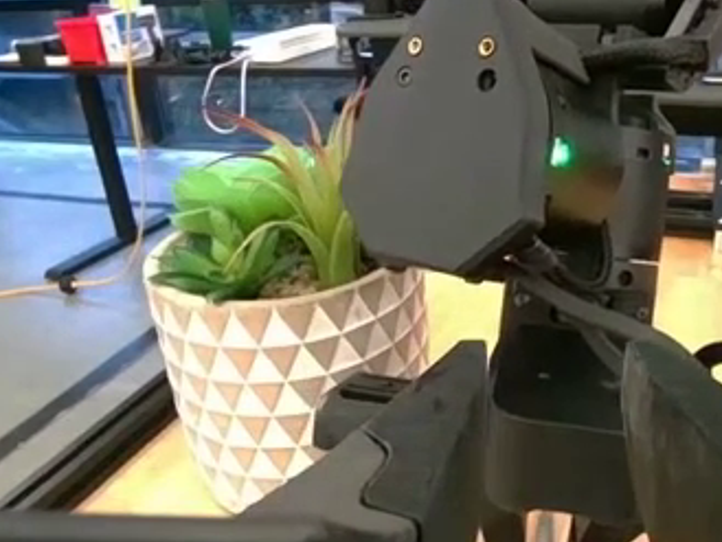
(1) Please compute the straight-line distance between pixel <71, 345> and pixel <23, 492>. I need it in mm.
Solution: 2054 mm.
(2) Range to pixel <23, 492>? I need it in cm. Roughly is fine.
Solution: 38 cm.
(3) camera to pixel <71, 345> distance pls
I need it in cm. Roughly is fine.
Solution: 231 cm.
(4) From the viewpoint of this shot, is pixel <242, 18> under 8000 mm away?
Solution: Yes.
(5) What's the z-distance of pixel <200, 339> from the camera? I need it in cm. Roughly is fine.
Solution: 32 cm.
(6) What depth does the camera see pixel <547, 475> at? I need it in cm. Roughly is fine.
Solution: 20 cm.
